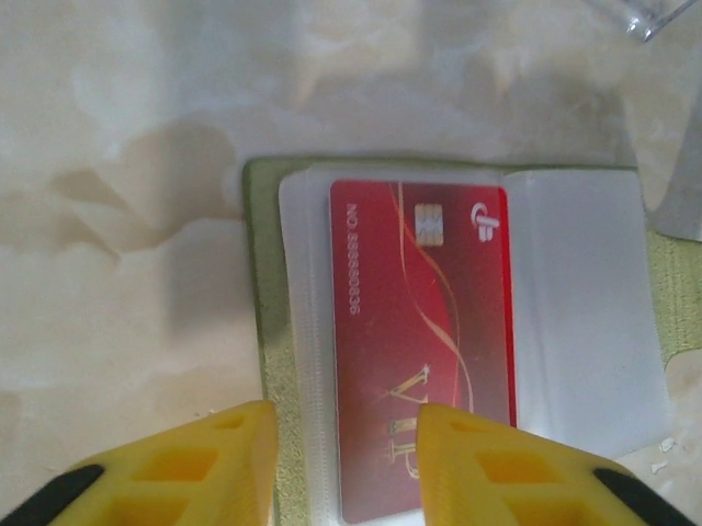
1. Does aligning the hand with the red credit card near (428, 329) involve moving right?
Yes.
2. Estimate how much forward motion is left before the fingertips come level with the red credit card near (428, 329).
1.0 inches.
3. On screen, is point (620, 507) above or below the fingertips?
Below.
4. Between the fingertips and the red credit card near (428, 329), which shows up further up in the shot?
The red credit card near (428, 329).
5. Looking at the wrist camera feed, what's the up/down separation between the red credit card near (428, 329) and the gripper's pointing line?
Up 0.3 inches.
